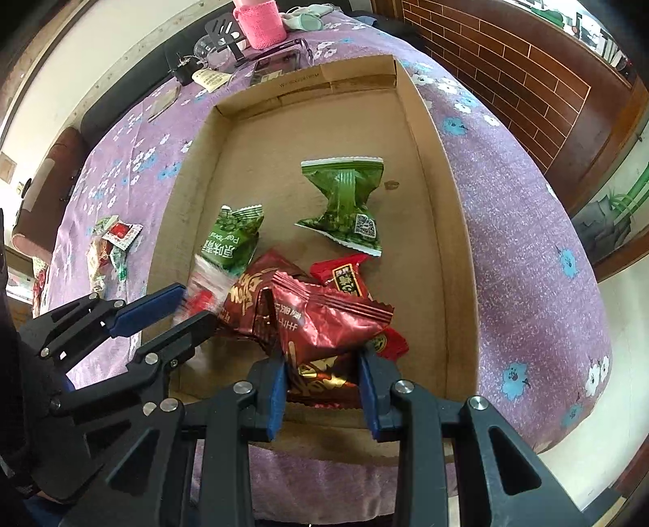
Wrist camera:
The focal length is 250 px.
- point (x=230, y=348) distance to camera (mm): 160
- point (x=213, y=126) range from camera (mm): 221
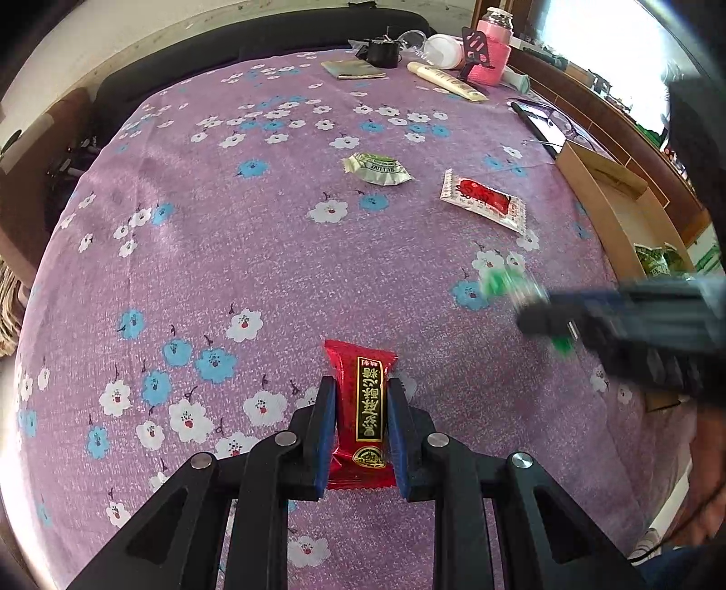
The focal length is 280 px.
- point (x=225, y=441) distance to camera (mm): 111
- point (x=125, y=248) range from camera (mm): 157
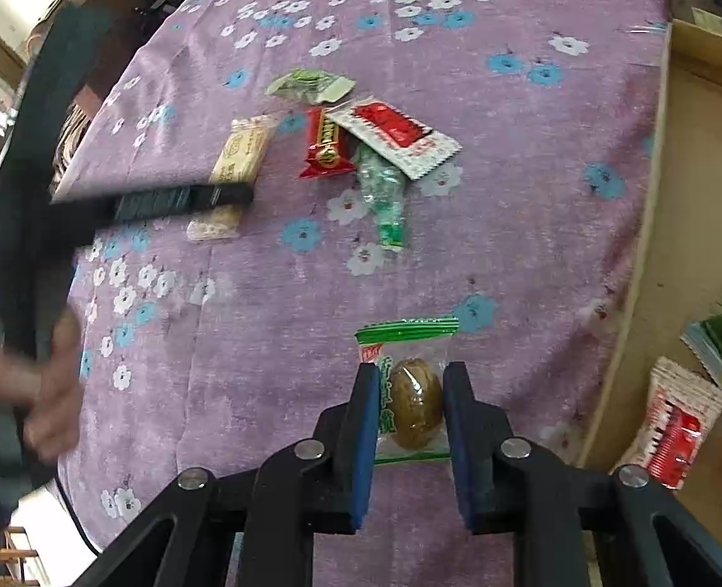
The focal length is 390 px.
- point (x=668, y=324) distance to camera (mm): 130
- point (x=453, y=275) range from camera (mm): 175
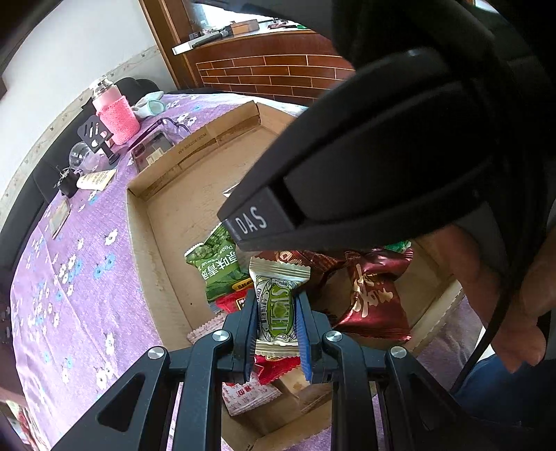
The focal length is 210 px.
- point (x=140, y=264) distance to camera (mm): 159
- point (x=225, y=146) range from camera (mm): 258
